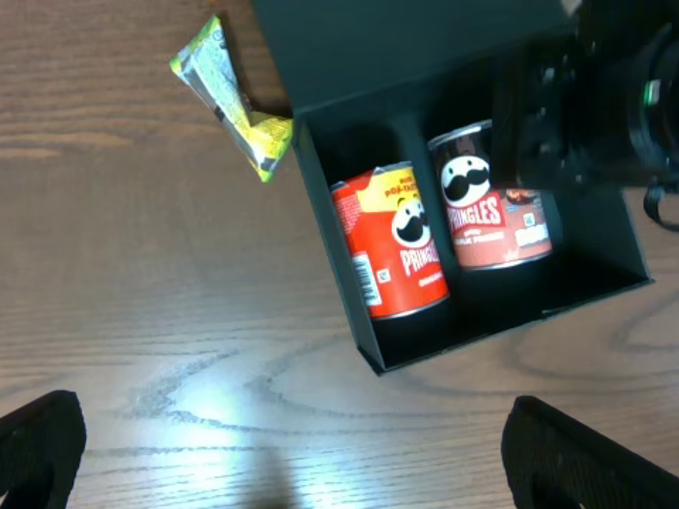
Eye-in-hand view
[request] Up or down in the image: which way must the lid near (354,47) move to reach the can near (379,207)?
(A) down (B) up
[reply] A
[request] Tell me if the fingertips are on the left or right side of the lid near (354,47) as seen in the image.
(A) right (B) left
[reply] B
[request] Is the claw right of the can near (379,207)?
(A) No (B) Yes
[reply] A
